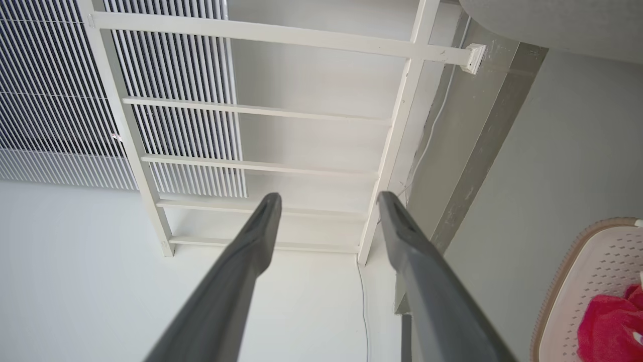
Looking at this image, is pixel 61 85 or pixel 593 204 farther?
pixel 61 85

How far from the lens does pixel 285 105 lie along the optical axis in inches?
37.76

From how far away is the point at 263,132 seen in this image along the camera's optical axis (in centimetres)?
102.2

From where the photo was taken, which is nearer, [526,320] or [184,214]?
[526,320]

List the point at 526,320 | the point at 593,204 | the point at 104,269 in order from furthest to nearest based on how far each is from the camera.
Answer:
the point at 104,269
the point at 526,320
the point at 593,204

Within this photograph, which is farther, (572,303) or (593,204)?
(593,204)

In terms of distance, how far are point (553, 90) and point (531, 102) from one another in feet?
0.18

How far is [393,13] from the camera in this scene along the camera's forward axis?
2.605ft

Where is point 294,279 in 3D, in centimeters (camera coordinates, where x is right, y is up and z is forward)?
(-11.3, -42.2, 105.1)

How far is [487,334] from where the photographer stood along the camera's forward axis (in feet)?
0.18

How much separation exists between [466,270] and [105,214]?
144.4 centimetres

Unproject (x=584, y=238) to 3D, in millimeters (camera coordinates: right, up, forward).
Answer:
(336, -73, 297)

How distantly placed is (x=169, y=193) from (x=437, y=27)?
1.17 metres

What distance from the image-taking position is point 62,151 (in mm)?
988

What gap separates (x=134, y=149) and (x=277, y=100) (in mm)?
510

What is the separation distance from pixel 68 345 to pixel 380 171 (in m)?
1.42

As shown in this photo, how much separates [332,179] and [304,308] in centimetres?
57.0

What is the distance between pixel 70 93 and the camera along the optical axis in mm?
830

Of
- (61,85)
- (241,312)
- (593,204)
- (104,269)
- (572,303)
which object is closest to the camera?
(241,312)

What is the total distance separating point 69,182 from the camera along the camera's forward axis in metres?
1.07

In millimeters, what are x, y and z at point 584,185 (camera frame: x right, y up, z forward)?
(473, -8, 419)

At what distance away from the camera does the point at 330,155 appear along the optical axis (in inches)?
42.39

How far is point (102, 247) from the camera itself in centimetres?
103.3
